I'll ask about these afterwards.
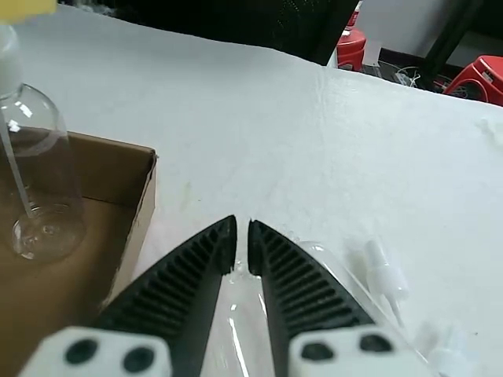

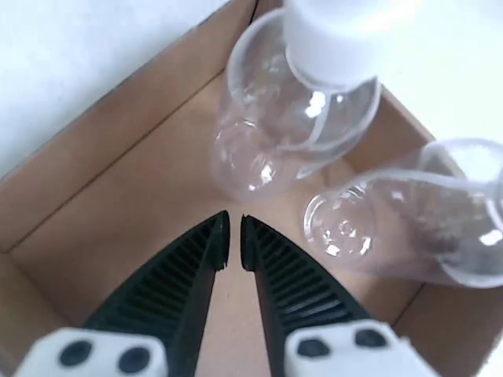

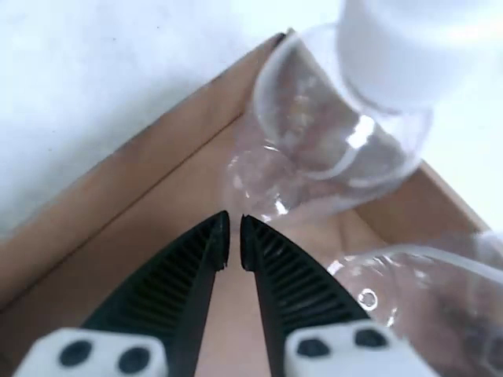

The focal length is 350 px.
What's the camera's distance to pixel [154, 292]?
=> 0.094 m
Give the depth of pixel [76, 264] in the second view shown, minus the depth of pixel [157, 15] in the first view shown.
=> -0.346 m
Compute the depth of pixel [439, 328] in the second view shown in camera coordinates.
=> 0.167 m
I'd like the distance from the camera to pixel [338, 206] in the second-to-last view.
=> 0.193 m
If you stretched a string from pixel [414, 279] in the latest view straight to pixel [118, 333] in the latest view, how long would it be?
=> 0.144 m
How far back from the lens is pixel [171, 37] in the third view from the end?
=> 0.427 m
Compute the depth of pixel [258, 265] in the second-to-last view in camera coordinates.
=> 0.109 m
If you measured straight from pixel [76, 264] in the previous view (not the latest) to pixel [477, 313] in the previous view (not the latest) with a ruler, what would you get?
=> 0.188 m
